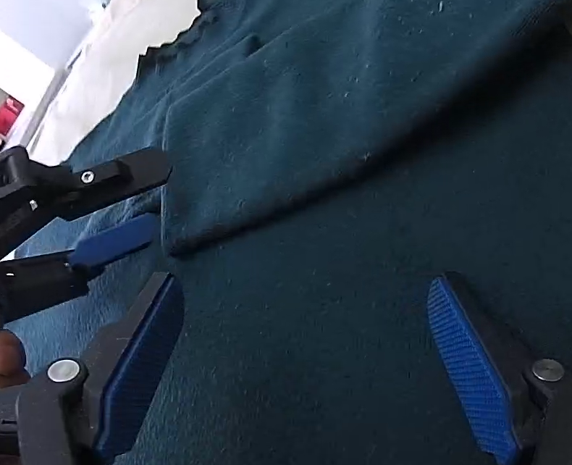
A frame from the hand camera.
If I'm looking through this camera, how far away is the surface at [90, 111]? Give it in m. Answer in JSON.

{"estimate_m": 0.500}

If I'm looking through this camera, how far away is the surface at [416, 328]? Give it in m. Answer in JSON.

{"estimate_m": 0.120}

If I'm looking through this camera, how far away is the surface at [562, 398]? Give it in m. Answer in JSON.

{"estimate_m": 0.062}

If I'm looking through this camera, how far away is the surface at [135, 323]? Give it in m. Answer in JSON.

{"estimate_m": 0.094}

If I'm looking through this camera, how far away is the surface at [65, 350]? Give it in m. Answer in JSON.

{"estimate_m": 0.265}

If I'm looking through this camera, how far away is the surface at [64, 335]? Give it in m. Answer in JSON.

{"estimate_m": 0.275}

